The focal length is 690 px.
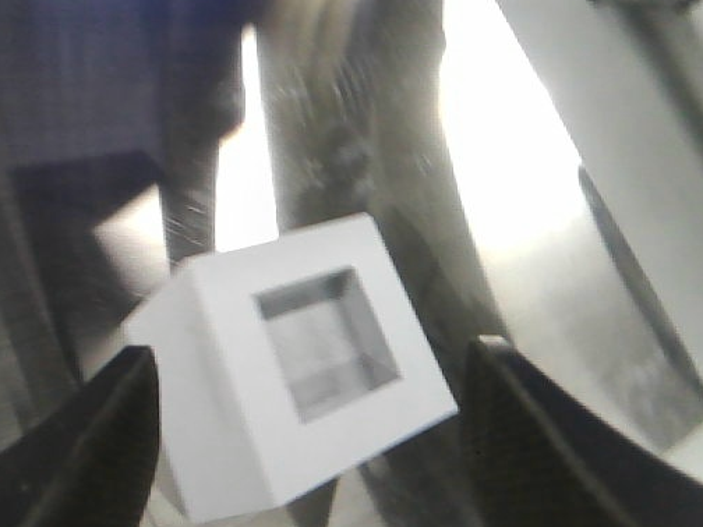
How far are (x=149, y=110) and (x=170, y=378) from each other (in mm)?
157

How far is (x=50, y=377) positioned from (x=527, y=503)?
0.236m

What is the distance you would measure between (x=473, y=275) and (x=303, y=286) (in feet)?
0.635

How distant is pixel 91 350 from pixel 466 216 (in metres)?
0.257

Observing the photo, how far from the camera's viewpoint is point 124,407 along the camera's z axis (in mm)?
91

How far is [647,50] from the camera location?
181.8 cm

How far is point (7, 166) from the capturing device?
30.5cm

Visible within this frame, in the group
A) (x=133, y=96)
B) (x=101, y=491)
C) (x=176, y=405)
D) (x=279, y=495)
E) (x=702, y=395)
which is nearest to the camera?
(x=101, y=491)

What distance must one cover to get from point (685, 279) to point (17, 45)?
182.1 centimetres

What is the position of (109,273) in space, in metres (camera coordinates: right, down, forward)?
(-0.110, 0.005, 0.310)

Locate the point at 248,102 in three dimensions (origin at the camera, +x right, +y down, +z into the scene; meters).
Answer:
(-0.060, -0.095, 0.397)

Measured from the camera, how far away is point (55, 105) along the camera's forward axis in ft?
1.080

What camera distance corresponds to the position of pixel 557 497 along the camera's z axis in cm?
8.9

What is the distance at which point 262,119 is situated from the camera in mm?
398

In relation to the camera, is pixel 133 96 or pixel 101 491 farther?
pixel 133 96

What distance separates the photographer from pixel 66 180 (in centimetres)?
31.7

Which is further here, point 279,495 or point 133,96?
point 133,96

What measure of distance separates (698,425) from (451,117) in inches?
10.60

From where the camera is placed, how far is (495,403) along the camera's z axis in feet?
0.352

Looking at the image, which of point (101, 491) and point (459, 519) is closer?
point (101, 491)

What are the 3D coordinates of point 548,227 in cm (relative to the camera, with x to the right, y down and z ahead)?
(13.9, -2.6, 49.8)

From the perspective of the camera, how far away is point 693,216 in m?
1.685

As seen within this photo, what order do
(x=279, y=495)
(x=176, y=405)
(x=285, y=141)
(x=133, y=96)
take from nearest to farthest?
(x=279, y=495)
(x=176, y=405)
(x=133, y=96)
(x=285, y=141)
